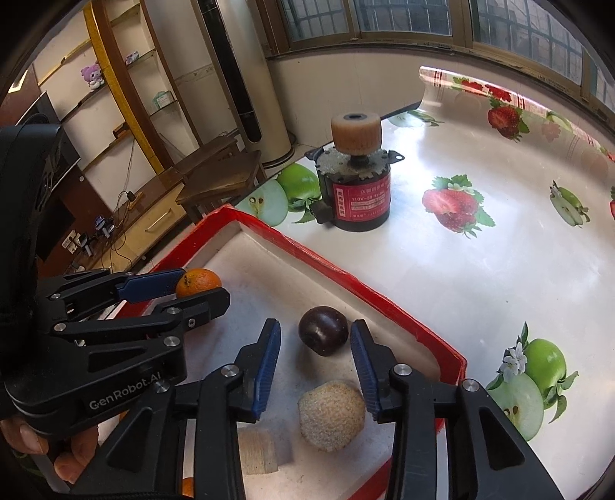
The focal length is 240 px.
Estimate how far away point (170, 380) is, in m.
0.07
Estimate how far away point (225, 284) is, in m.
0.17
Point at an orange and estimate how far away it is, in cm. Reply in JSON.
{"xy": [197, 280], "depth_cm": 14.5}
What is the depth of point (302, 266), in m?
0.16
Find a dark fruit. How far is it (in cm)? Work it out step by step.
Pixel: (323, 327)
Endpoints: (306, 312), (340, 346)
Size in pixels = √((340 − 306)² + (346 − 312)²) = 48 px
True size ≈ 2.6 cm
Distance from the camera = focal length × true size / size in pixels = 240 × 2.6 / 48 = 13.0 cm
